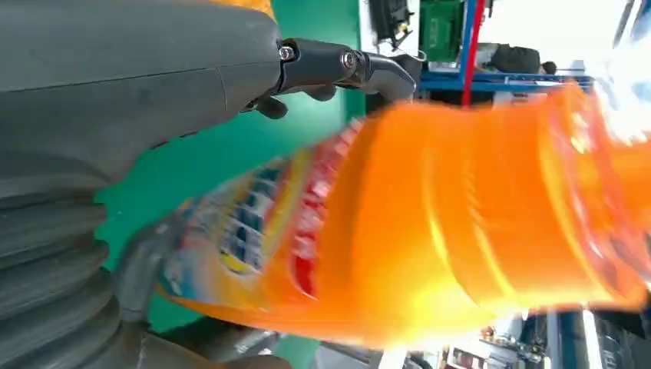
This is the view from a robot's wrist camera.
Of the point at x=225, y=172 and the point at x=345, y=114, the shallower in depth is the point at x=225, y=172.
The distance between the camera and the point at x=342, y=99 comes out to 74.8 centimeters.
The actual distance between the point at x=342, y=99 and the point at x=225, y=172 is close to 37.9 centimeters.
